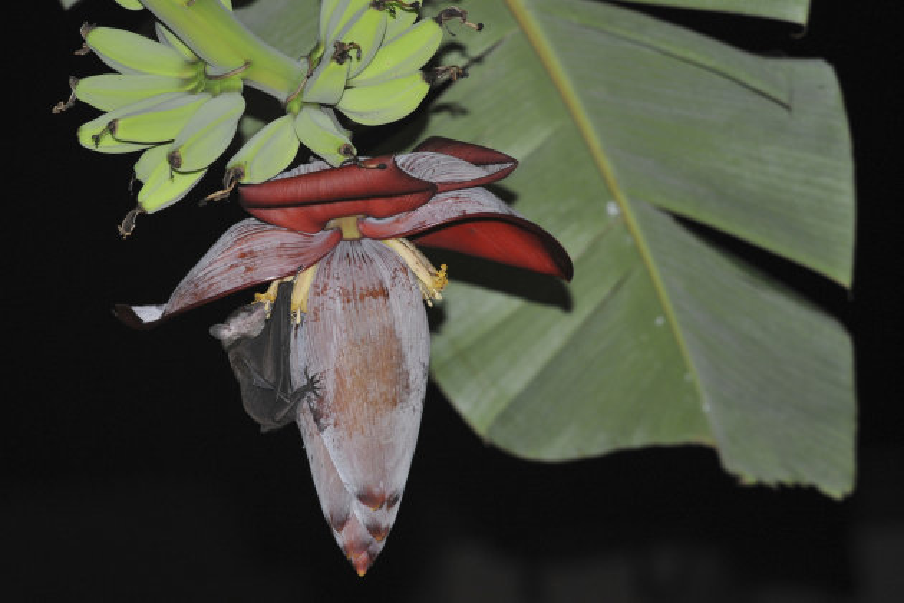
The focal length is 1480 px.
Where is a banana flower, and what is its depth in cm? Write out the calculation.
Location: (353, 310)
Opposite edges: (327, 521), (431, 138)
Size in the image = sqrt((431 - 327)^2 + (521 - 138)^2) = 397 px
Real size ≈ 20.3 cm
Depth = focal length * real size / size in the image = 1480 * 20.3 / 397 = 75.7 cm
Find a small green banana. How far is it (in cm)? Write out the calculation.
Location: (128, 88)
Opposite edges: (75, 92), (201, 83)
Size in the image = sqrt((201 - 75)^2 + (92 - 83)^2) = 126 px
Real size ≈ 7.1 cm
Depth = focal length * real size / size in the image = 1480 * 7.1 / 126 = 83.4 cm
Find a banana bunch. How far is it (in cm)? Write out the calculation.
Location: (155, 111)
Opposite edges: (109, 27), (195, 183)
Size in the image = sqrt((195 - 109)^2 + (183 - 27)^2) = 178 px
Real size ≈ 9.8 cm
Depth = focal length * real size / size in the image = 1480 * 9.8 / 178 = 81.5 cm
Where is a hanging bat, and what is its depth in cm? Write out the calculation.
Location: (264, 359)
Opposite edges: (254, 303), (277, 428)
Size in the image = sqrt((277 - 254)^2 + (428 - 303)^2) = 127 px
Real size ≈ 6.8 cm
Depth = focal length * real size / size in the image = 1480 * 6.8 / 127 = 79.2 cm
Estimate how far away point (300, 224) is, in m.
0.76
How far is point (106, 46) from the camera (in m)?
0.82
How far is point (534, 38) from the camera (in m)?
1.08
